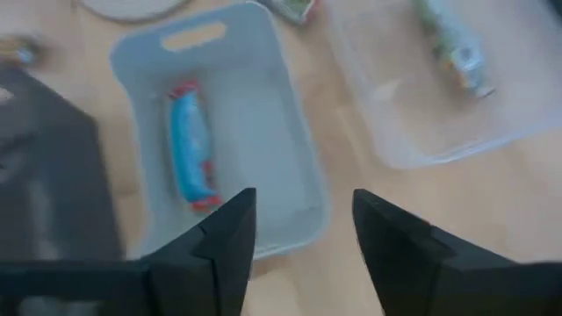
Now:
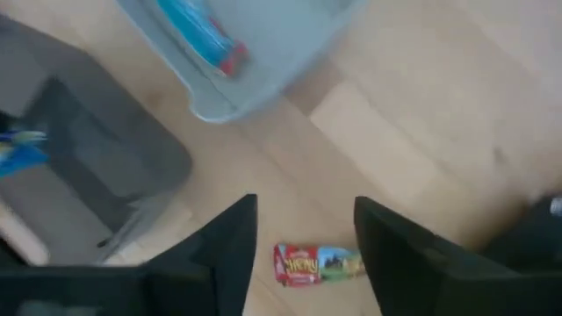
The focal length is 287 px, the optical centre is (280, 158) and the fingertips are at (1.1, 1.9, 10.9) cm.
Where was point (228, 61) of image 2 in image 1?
[202, 204]
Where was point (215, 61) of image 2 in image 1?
[190, 199]
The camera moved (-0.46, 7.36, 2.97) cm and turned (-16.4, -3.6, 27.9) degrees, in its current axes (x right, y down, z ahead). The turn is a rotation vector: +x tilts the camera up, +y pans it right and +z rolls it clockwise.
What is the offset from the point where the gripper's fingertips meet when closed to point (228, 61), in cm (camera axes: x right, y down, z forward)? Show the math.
Match in image 1: (202, 204)
Lens distortion: small
Corrected for the turn = (202, 204) rotated by (16.4, 3.6, -27.9) degrees = (232, 150)
Disparity in y = 150 - 61 = 89 px
Pixels from centre = 150 - 158 = -8 px
Depth = (focal length × move down - pixels from centre × move ahead) / disparity = (287 × 7.36 - (-8) × 2.97) / 89 = (2112.32 - (-23.76)) / 89 = 2136.08 / 89 = 24.0 cm
Right of the camera = (x - centre x) × depth / focal length = (228 - 280) × 24.0 / 287 = -4.3 cm
Down from the camera = (y - centre y) × depth / focal length = (61 - 158) × 24.0 / 287 = -8.1 cm
Offset = (right, down, depth) - fingertips = (-4.3, -8.1, 24.0) - (1.1, 1.9, 10.9) = (-5.4, -10.0, 13.1) cm
Is that point where the fingertips would close? no
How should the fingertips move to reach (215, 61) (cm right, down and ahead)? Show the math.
Match in image 1: (190, 199)
Lens distortion: small
Corrected for the turn = (190, 199) rotated by (16.4, 3.6, -27.9) degrees = (220, 152)
Disparity in y = 152 - 61 = 91 px
Pixels from centre = 152 - 158 = -6 px
Depth = (focal length × move down - pixels from centre × move ahead) / disparity = (287 × 7.36 - (-6) × 2.97) / 91 = (2112.32 - (-17.82)) / 91 = 2130.14 / 91 = 23.4 cm
Right of the camera = (x - centre x) × depth / focal length = (215 - 280) × 23.4 / 287 = -5.3 cm
Down from the camera = (y - centre y) × depth / focal length = (61 - 158) × 23.4 / 287 = -7.9 cm
Offset = (right, down, depth) - fingertips = (-5.3, -7.9, 23.4) - (1.1, 1.9, 10.9) = (-6.4, -9.8, 12.5) cm
Is that point where the fingertips would close? no
